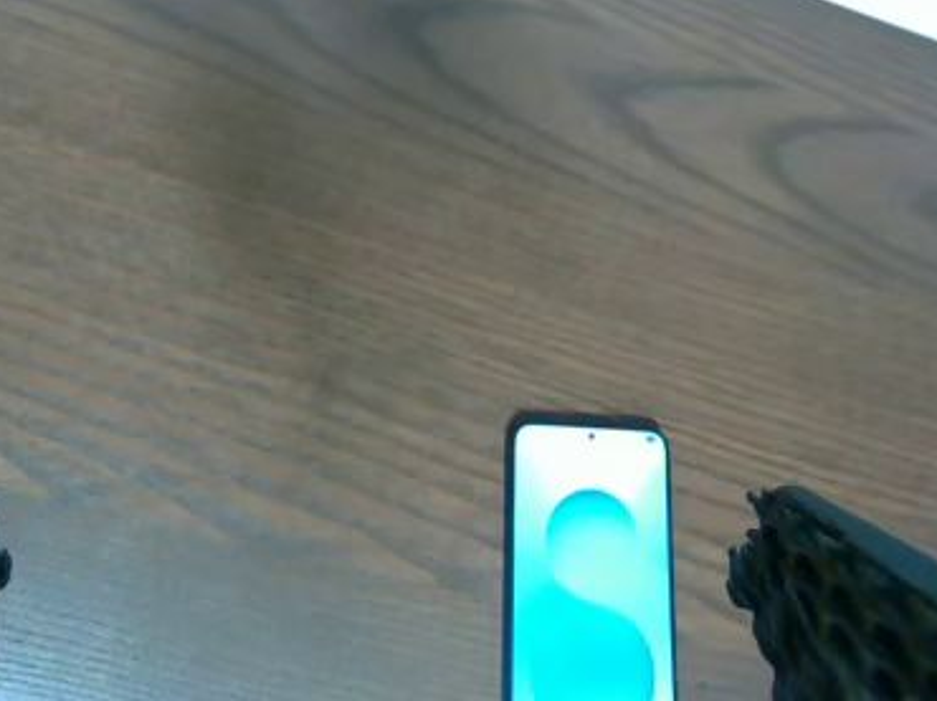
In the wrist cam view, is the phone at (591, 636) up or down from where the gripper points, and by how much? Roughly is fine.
Down by 9in.
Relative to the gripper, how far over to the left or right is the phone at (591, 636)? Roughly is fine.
Right by 4in.
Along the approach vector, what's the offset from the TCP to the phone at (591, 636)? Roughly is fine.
About 7in.
